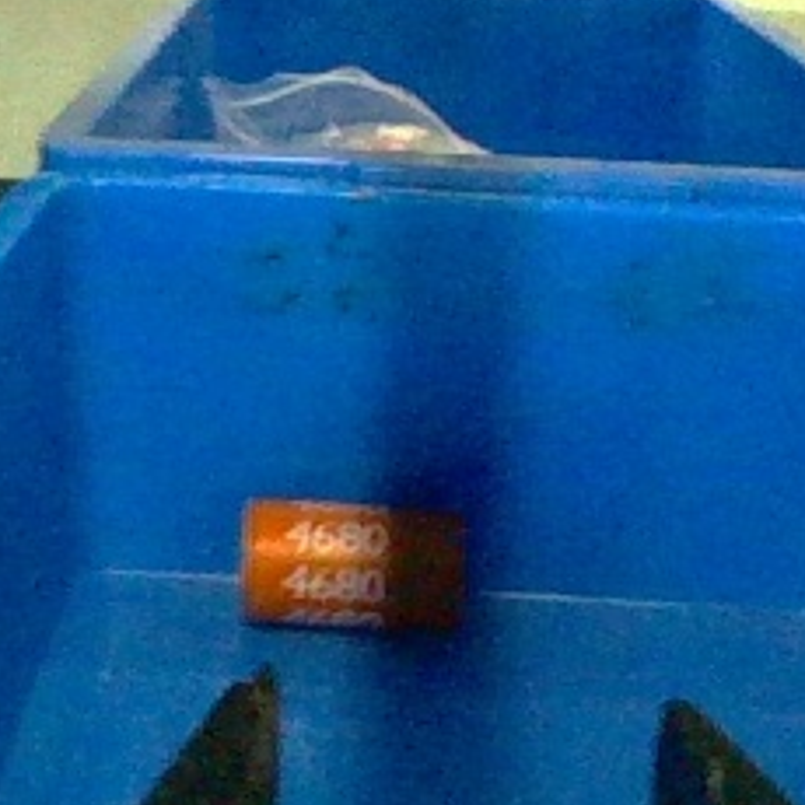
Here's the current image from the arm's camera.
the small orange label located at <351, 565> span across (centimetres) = 4
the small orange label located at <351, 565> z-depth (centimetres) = 50
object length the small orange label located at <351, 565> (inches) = 3
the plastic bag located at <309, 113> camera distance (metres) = 0.74
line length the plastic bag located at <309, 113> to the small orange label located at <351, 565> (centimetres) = 32
